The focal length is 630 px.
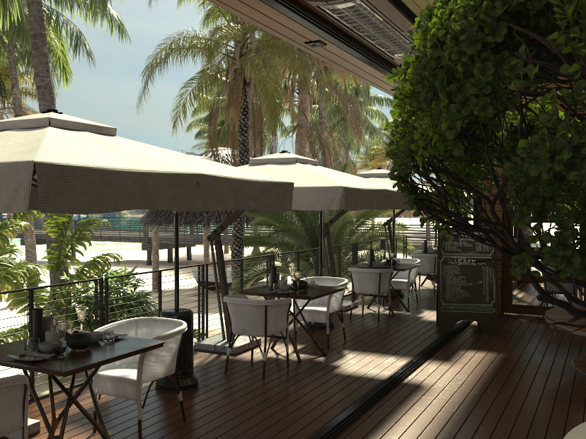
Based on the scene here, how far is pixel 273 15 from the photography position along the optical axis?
4.22 m

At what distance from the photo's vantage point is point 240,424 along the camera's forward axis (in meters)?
4.84

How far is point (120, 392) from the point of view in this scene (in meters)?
4.49

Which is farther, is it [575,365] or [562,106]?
[575,365]

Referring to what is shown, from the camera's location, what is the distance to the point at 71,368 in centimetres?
358

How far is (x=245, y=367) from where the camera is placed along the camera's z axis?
21.5ft

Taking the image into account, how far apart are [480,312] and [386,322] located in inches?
56.2

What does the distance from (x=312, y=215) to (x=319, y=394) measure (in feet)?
35.4

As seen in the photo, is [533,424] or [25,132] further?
[533,424]

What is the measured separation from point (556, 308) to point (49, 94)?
10.6 metres

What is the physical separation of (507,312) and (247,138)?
9.10m

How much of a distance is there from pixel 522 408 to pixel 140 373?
3.18 metres

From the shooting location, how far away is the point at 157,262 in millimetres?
27618

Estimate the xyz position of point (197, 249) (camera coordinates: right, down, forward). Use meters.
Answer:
(-9.44, 2.92, 61.43)

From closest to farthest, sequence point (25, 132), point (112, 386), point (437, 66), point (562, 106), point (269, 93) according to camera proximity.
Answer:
point (562, 106) < point (437, 66) < point (25, 132) < point (112, 386) < point (269, 93)

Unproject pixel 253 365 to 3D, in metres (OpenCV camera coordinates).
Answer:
(-0.42, 1.56, 6.64)

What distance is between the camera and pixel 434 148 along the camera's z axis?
5.17ft

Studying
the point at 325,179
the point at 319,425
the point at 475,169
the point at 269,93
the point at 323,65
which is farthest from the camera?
the point at 323,65

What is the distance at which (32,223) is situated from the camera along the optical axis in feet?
81.0

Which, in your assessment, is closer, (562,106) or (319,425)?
(562,106)

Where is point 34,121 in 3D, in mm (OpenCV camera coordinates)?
(-1572, -594, 3772)

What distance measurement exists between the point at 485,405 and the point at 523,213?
4.53m

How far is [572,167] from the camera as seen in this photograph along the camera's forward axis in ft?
3.74
